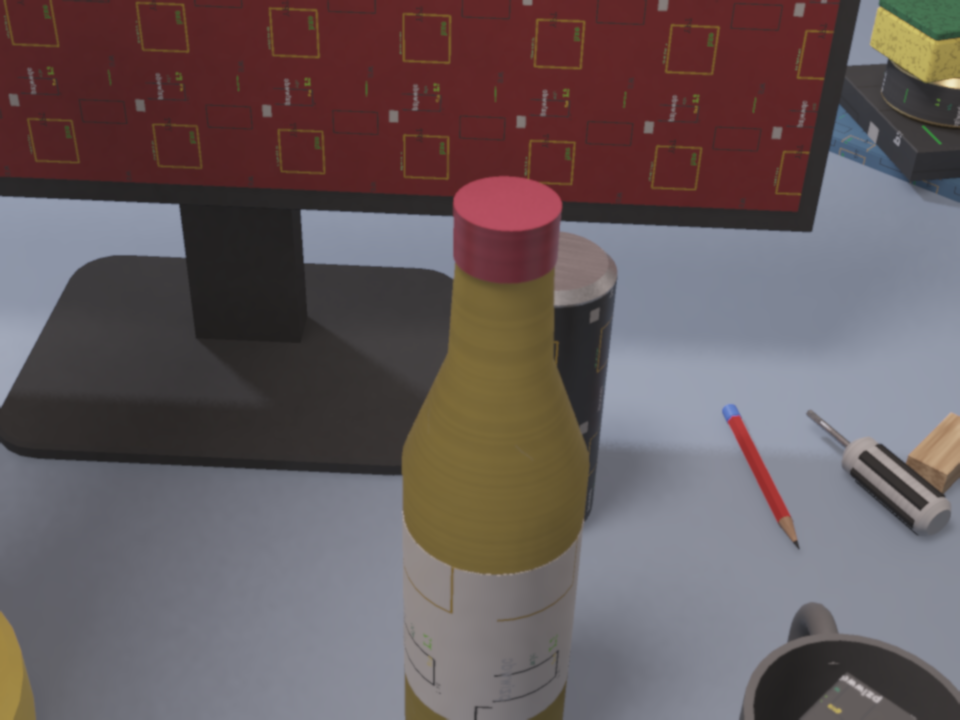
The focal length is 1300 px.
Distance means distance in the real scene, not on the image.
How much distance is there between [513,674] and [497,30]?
0.278m

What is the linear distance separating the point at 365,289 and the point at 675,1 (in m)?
0.251

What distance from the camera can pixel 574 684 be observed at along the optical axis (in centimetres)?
51.7

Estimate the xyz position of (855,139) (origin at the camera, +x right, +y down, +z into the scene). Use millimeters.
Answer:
(255, -150, 882)

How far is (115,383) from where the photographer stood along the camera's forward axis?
0.647m

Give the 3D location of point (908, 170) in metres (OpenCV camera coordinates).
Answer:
(0.276, -0.122, 0.836)

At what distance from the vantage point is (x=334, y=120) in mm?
591

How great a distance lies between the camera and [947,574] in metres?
0.572

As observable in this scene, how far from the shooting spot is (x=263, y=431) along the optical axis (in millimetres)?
621

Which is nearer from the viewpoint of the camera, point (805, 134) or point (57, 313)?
point (805, 134)

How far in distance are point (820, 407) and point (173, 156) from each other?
343 millimetres

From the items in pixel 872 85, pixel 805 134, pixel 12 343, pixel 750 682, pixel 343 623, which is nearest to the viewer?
pixel 750 682

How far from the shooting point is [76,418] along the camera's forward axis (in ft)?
2.050

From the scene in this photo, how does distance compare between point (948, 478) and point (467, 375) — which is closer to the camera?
point (467, 375)

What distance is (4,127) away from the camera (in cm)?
59.9

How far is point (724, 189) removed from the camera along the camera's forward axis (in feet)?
1.981

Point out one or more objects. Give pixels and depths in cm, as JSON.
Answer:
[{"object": "screwdriver", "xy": [891, 482], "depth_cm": 59.1}, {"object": "bottle", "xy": [494, 478], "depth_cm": 38.8}]

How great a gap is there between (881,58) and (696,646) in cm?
64.3
